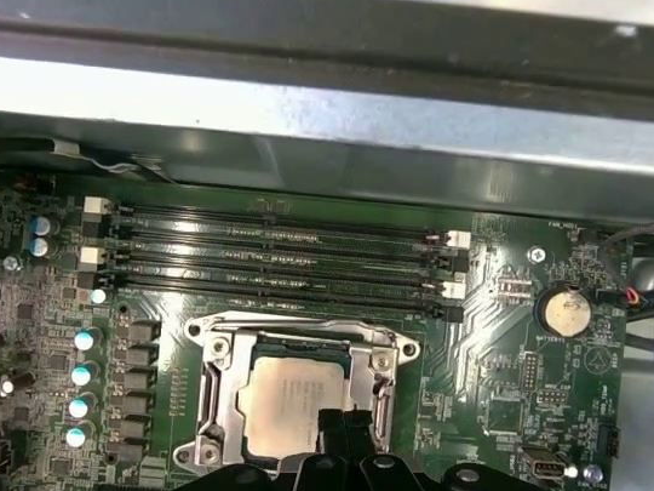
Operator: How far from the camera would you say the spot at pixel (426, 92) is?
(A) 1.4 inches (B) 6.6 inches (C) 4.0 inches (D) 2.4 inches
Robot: D
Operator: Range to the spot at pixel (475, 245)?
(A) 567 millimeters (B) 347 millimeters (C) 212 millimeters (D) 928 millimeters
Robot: C
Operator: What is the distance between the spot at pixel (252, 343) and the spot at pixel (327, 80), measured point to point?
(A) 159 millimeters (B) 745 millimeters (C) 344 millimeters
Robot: A
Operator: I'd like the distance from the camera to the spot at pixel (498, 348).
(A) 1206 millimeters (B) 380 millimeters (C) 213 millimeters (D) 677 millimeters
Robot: C
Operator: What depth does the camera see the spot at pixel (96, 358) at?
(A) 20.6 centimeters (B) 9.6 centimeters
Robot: A
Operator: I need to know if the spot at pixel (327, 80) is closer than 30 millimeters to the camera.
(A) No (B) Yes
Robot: A
